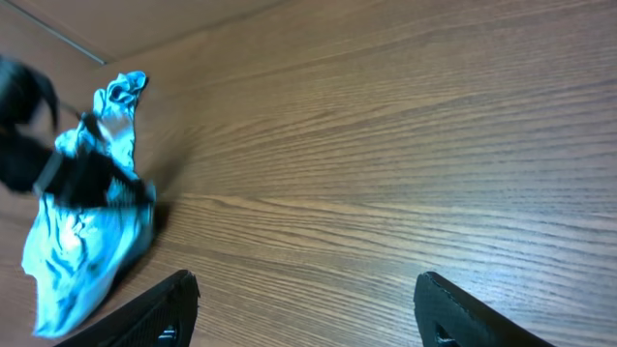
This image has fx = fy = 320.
the spot at (480, 308) distance from lens (centimeters) = 7
Euclidean the spot at (302, 16)–the spot at (532, 70) (centimeters) = 35
farther one between the spot at (302, 16) and the spot at (240, 284) = spot at (302, 16)
depth of the spot at (361, 136) (centimeters) = 36
the spot at (176, 167) or the spot at (532, 70) nearer camera = spot at (532, 70)
